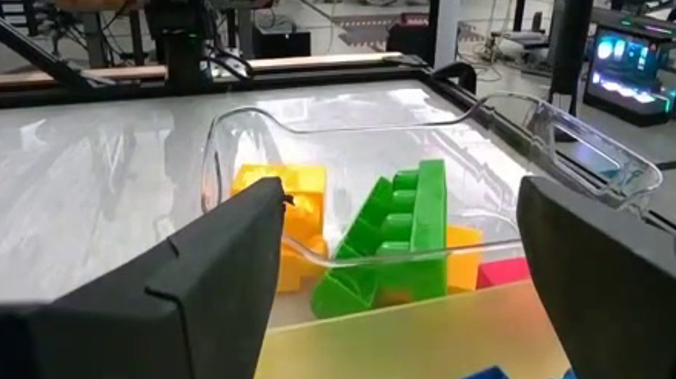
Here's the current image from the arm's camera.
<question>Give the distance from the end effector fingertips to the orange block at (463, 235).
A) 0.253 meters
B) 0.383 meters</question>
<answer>A) 0.253 meters</answer>
